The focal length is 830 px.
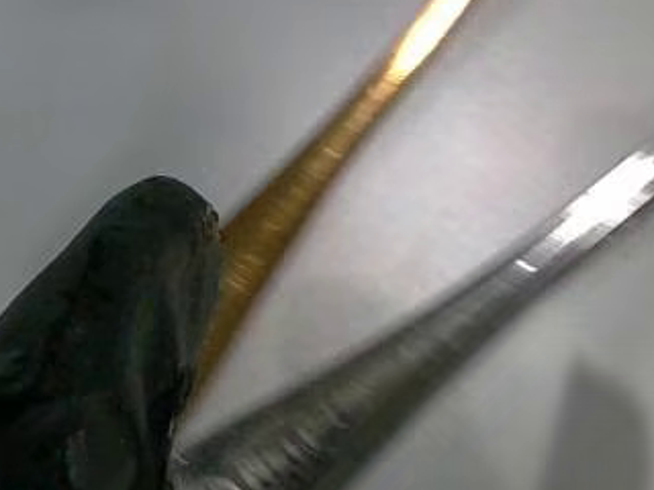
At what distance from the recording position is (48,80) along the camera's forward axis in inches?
5.23

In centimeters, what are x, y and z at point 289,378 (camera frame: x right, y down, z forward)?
(-0.5, 1.9, 12.3)

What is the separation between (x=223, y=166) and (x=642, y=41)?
79 millimetres

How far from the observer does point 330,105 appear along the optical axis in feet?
0.443

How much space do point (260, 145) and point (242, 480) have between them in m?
0.050

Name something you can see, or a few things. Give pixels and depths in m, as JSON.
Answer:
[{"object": "spoon", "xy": [438, 25], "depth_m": 0.142}]

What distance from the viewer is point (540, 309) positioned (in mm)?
128

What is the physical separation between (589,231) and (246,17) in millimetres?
68

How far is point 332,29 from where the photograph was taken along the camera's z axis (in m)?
0.140

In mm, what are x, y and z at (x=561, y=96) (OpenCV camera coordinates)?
(41, -26, 139)

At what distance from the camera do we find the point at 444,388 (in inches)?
4.87

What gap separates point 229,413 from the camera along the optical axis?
0.122m

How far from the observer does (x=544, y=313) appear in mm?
127

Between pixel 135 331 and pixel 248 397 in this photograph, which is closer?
pixel 135 331

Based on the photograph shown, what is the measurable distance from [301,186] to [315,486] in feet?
0.146

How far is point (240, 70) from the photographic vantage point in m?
0.136
